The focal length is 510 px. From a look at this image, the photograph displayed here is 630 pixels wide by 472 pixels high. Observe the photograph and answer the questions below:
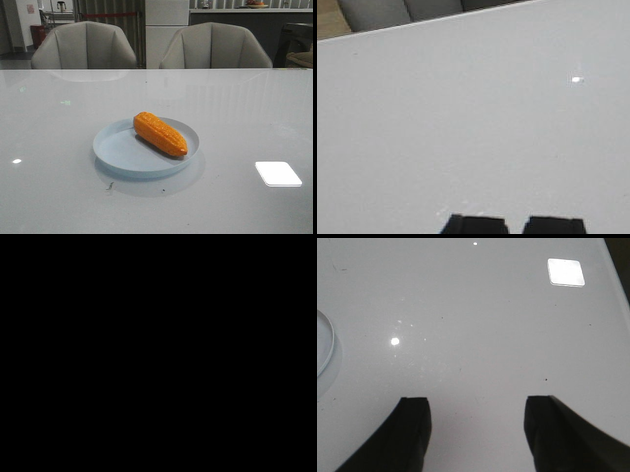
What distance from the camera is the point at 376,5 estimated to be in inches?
40.45

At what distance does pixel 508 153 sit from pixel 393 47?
0.32m

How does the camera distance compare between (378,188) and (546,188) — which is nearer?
(546,188)

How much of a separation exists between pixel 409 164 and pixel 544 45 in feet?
0.91

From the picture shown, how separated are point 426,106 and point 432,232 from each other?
8.39 inches

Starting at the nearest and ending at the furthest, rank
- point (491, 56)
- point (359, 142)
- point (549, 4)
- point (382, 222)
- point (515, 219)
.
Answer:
point (515, 219)
point (382, 222)
point (359, 142)
point (491, 56)
point (549, 4)

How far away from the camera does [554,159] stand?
0.57 meters

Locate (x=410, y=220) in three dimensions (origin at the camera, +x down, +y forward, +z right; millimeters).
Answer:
(111, 549, -67)

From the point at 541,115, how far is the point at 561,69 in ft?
0.32

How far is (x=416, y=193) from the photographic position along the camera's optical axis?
57.7 cm

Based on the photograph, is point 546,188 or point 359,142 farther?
point 359,142

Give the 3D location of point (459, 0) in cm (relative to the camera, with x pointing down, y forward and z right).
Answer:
(-25.7, 113.8, -3.1)

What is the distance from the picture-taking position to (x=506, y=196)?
0.54m

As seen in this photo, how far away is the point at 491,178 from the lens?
56.9 cm

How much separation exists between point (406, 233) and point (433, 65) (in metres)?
0.30

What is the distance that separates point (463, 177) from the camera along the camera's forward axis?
1.901ft

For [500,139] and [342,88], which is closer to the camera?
[500,139]

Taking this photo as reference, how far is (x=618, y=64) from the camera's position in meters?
0.68

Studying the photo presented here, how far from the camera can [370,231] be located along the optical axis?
1.804 feet

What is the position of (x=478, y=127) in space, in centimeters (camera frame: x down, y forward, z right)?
(1.3, 63.9, 0.7)

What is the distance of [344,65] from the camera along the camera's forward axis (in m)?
0.82

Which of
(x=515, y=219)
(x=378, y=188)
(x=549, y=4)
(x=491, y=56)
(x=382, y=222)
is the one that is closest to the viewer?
(x=515, y=219)

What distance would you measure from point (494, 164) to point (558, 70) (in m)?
0.19
